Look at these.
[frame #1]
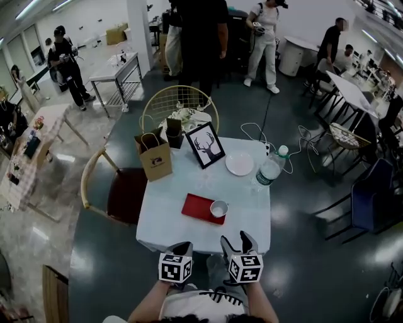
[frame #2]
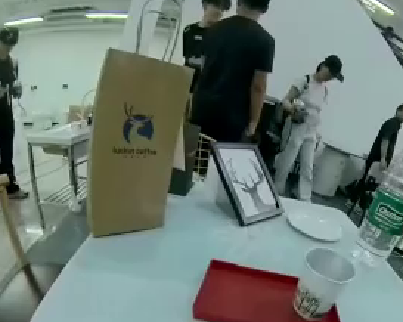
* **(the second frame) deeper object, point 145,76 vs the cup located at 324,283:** point 145,76
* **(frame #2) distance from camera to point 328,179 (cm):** 289
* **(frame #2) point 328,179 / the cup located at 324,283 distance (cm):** 316
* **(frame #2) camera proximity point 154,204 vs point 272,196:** point 154,204
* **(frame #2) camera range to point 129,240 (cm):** 38
